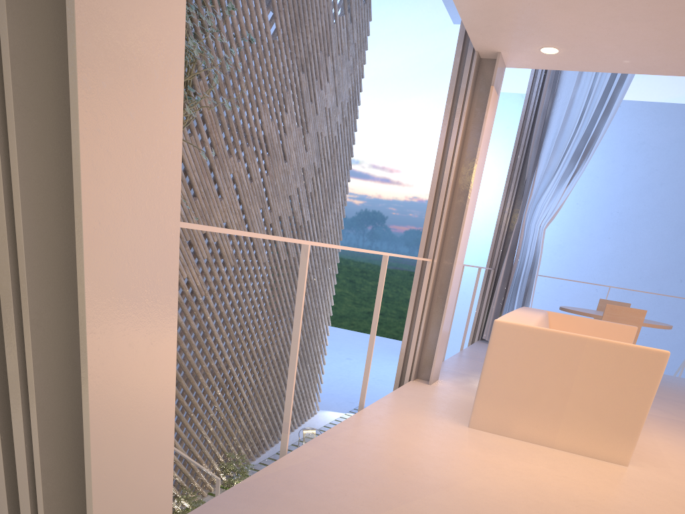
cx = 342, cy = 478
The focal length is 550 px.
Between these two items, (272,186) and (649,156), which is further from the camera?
(649,156)

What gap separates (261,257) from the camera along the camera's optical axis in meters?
4.11

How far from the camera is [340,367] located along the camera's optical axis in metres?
9.27

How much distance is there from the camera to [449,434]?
171 cm

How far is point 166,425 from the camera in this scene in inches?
29.0

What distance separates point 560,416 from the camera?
170cm

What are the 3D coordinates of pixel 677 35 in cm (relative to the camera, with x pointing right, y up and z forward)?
(95, 125, 156)

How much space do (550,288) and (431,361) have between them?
8035 mm

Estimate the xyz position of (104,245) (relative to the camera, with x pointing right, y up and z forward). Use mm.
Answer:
(-243, 238, 561)

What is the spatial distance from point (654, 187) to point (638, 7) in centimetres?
853

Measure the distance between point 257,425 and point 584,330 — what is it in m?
3.01

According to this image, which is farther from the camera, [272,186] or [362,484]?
[272,186]

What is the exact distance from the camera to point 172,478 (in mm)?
781

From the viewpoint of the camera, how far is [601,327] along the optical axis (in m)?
2.42

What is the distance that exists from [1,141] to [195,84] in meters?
2.93

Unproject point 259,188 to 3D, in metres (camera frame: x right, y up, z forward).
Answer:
(-0.57, 2.00, 3.80)

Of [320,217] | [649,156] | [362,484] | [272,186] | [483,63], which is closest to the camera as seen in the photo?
[362,484]

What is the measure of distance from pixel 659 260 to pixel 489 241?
2.64 metres

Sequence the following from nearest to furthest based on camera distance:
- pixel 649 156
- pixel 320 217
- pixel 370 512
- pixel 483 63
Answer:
pixel 370 512 → pixel 483 63 → pixel 320 217 → pixel 649 156

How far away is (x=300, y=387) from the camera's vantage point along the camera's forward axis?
227 inches

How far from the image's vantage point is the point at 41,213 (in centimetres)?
57

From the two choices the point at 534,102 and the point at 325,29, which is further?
the point at 325,29

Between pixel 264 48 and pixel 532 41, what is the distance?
2.40 meters
